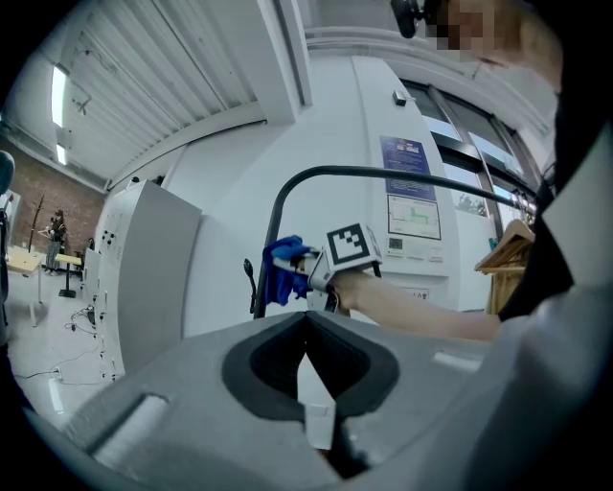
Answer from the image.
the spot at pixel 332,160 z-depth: 80.1 centimetres
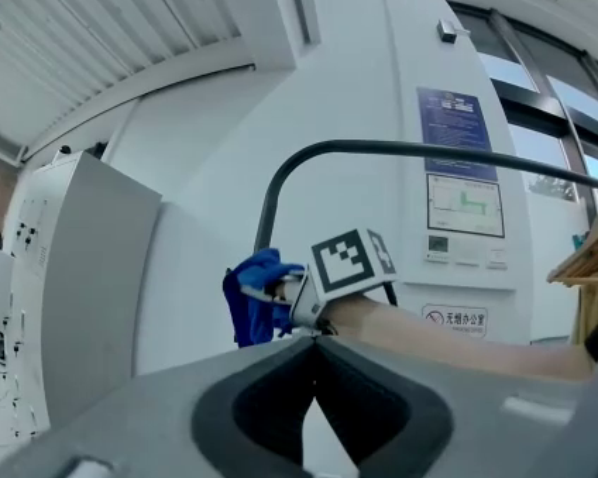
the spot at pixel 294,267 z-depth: 24.2 centimetres
